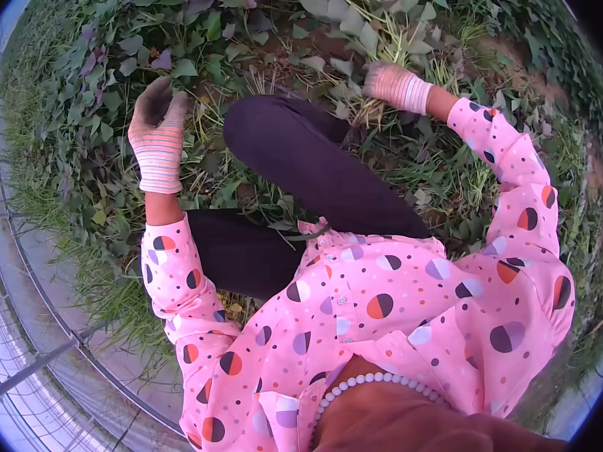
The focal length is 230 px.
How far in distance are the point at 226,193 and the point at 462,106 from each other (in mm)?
594

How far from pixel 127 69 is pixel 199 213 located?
0.510 m

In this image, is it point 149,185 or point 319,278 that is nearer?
point 149,185

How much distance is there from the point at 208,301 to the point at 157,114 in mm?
295

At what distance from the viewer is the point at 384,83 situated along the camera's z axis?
13.52 inches

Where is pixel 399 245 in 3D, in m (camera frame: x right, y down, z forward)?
(0.132, 0.026, 0.292)

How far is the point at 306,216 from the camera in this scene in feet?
2.178

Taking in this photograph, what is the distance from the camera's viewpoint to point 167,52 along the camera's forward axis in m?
0.414

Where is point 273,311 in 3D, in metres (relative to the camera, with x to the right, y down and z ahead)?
(-0.038, 0.118, 0.302)

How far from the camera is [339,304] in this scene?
0.866 ft

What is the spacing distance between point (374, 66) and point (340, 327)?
1.461 feet

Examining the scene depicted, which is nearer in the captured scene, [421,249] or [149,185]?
[149,185]

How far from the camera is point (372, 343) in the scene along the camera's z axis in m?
0.164

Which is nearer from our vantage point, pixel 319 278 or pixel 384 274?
pixel 384 274

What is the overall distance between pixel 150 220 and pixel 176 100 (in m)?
0.156

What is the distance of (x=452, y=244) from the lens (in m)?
0.646

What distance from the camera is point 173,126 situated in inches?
8.66

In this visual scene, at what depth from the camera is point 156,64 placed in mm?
416

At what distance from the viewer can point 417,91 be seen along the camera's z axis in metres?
0.331

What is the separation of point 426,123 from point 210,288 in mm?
645

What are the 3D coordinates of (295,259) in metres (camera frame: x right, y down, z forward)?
(-0.012, 0.078, 0.528)
